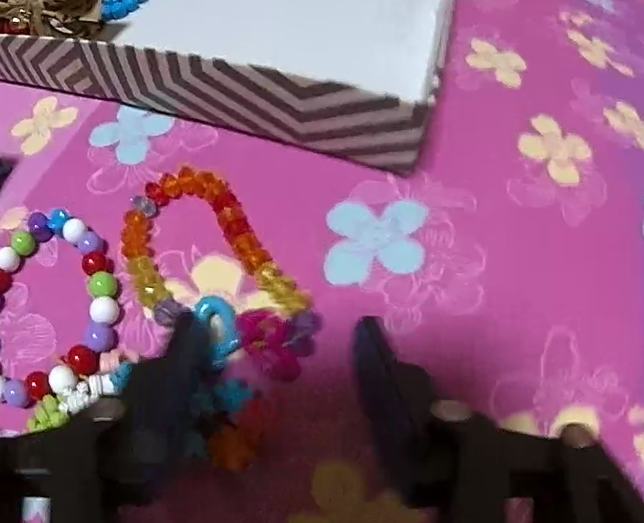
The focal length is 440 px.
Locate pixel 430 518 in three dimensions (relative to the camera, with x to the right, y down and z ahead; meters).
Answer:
(0.033, 0.074, 0.107)

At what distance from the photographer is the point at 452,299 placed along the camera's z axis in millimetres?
141

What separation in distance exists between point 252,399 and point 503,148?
14.3 cm

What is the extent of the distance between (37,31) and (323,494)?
0.28 m

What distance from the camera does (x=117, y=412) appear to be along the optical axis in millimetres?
74

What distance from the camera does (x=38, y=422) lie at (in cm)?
10.3

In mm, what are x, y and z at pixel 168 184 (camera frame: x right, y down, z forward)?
(-57, -28, 153)

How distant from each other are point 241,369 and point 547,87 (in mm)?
205

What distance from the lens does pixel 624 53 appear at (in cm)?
23.0

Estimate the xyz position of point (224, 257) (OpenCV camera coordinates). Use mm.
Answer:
(-33, -1, 145)

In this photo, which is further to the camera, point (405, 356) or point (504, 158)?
point (504, 158)

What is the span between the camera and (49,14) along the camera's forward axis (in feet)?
0.64

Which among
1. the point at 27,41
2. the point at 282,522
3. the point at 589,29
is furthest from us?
the point at 589,29

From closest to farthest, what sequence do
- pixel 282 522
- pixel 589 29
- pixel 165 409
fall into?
pixel 165 409 → pixel 282 522 → pixel 589 29

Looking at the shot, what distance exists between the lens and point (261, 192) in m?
0.16

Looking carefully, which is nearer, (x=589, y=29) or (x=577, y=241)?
(x=577, y=241)

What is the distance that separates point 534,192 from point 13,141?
239 mm

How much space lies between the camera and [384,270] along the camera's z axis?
145 mm

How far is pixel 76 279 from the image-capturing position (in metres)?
0.14

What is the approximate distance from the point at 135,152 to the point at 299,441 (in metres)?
0.13

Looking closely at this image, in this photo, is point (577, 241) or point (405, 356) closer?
point (405, 356)

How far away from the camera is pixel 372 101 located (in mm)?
135

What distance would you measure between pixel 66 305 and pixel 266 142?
3.92 inches
